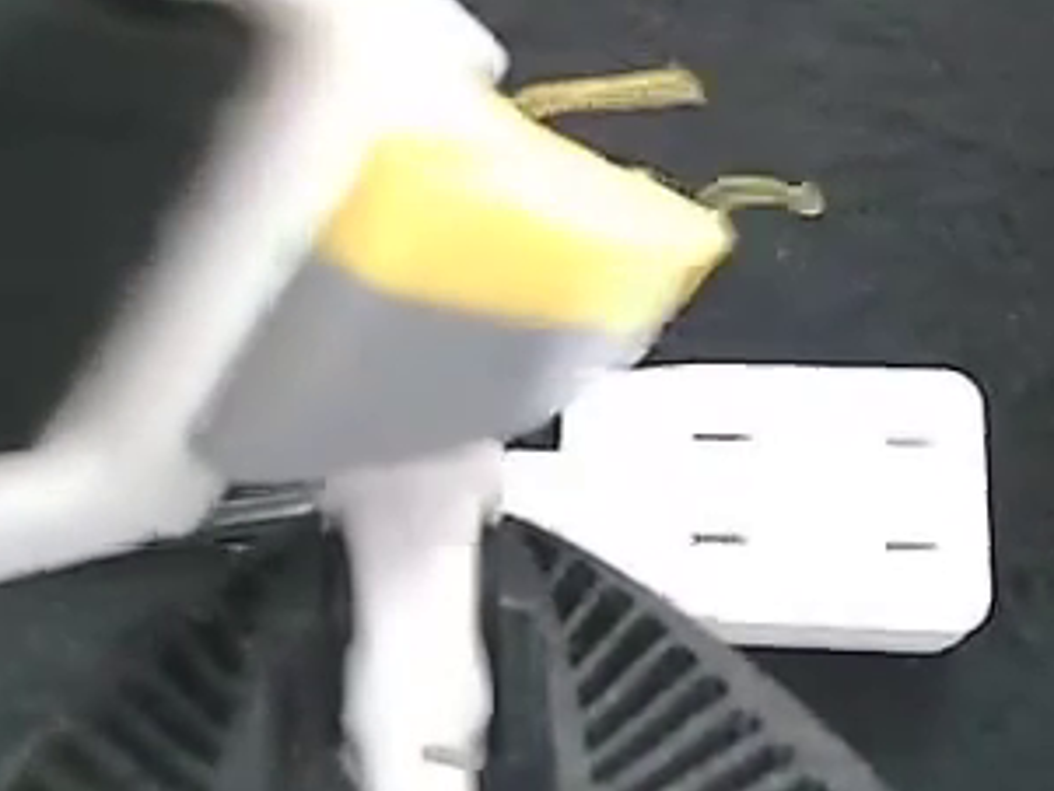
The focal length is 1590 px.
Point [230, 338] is 0.102 m above the table.
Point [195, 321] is 0.103 m above the table.
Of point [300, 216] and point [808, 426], point [300, 216] is higher.
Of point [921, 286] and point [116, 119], point [921, 286] is lower.
